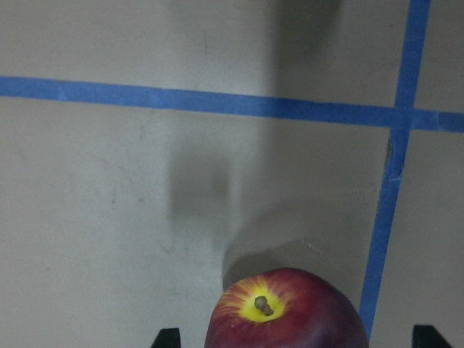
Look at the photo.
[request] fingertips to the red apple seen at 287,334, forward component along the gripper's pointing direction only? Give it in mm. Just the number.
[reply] 6
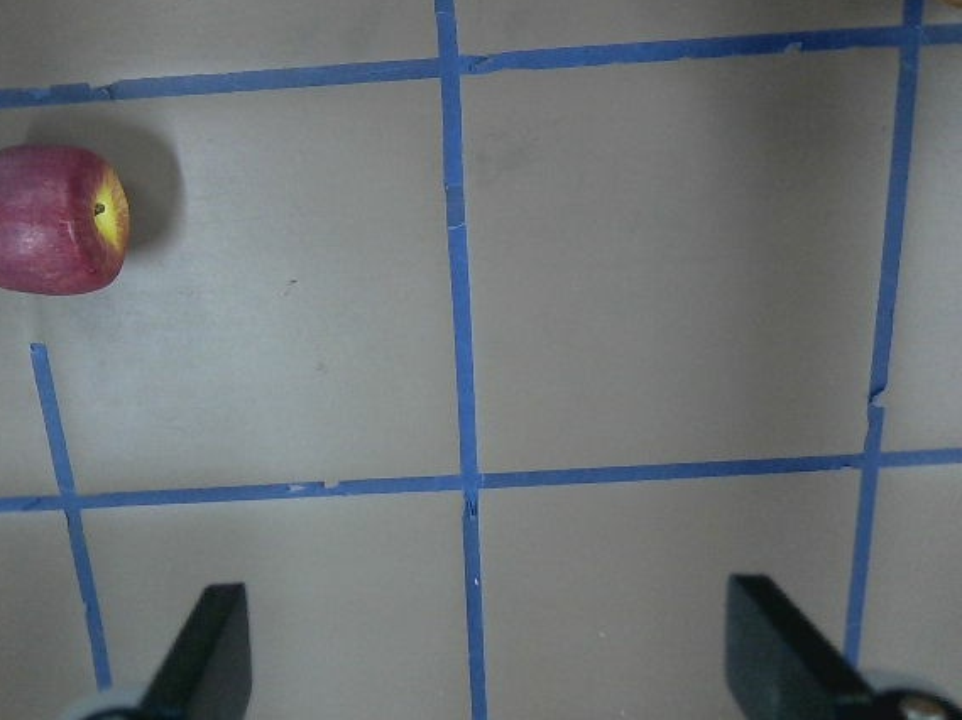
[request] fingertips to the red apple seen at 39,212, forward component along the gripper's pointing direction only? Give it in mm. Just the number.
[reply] 218
